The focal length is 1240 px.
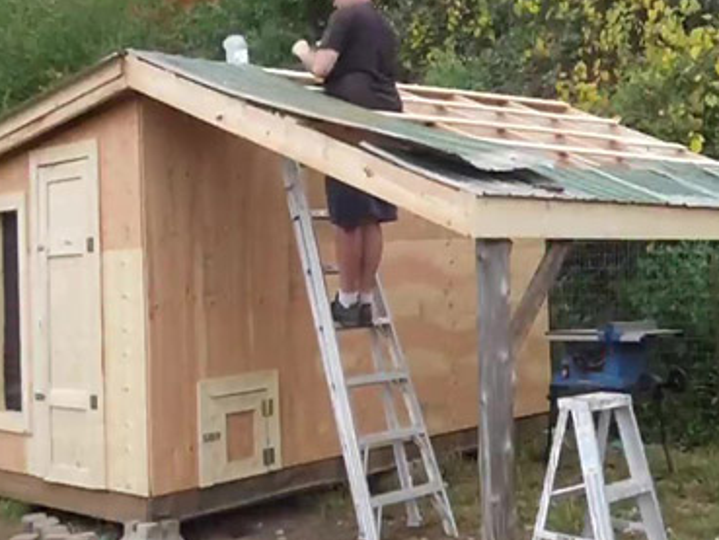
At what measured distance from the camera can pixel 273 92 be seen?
6232mm

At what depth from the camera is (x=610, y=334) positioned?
7732 millimetres

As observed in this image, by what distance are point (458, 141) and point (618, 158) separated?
150 centimetres

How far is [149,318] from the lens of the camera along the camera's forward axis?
6780 mm

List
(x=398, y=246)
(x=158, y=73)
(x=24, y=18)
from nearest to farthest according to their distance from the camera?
1. (x=158, y=73)
2. (x=398, y=246)
3. (x=24, y=18)

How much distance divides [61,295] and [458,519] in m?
2.64

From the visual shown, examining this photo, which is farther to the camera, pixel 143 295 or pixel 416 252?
pixel 416 252

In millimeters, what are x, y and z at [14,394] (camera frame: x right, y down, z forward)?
(-2184, 789, 8147)

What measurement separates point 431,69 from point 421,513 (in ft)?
23.0

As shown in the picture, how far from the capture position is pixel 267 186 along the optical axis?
7.36m

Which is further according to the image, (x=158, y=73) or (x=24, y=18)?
(x=24, y=18)

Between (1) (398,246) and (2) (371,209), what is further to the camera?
(1) (398,246)

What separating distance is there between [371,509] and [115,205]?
2178 mm

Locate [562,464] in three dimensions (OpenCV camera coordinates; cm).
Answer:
(142, 136, 868)

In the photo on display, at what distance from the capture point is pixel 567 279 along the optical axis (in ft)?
34.0

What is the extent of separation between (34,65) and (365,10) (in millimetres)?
9715

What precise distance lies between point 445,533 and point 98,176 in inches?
109

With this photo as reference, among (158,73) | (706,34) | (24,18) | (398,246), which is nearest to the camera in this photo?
(158,73)

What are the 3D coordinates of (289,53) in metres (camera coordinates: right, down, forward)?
(-0.91, -2.81, 16.17)

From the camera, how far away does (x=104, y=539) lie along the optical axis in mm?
7212

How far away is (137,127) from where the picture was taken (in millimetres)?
6827

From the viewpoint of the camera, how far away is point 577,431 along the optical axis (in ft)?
15.5

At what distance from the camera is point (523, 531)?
22.3 ft
